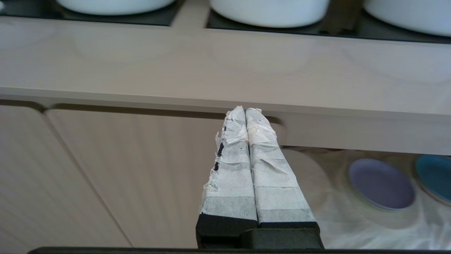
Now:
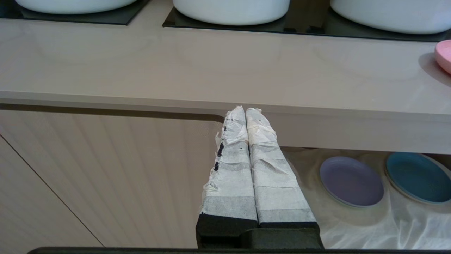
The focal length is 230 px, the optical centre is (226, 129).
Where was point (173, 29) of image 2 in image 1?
[211, 30]
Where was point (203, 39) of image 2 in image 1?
[246, 41]
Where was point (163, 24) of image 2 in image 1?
[206, 26]
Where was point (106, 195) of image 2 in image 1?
[145, 194]
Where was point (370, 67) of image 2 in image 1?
[416, 69]
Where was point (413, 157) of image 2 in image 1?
[441, 160]
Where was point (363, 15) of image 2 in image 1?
[401, 18]
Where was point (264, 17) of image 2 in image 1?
[303, 19]
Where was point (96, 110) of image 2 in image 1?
[153, 109]
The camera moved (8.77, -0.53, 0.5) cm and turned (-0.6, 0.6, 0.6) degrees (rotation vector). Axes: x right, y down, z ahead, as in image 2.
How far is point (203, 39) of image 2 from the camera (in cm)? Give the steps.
Match in image 1: (246, 41)
Lens distortion: small
Corrected for the turn = (246, 41) rotated by (0.6, -0.6, -0.6) degrees = (243, 38)
Parallax in x = 243 - 203 = 40 px
Pixels from centre = 243 - 226 = 17 px
Depth = (focal length * move right - pixels from centre * move ahead) / parallax = (230 * 8.77 - 17 * 0.5) / 40 = (2017.1 - 8.5) / 40 = 2008.6 / 40 = 50.2 cm
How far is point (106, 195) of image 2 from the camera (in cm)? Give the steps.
Match in image 1: (145, 194)
Lens distortion: small
Corrected for the turn = (145, 194) rotated by (0.6, -0.6, -0.6) degrees = (143, 193)
Parallax in x = 143 - 106 = 37 px
Pixels from centre = 143 - 226 = -83 px
Depth = (focal length * move right - pixels from centre * move ahead) / parallax = (230 * 8.77 - (-83) * 0.5) / 37 = (2017.1 - (-41.5)) / 37 = 2058.6 / 37 = 55.6 cm
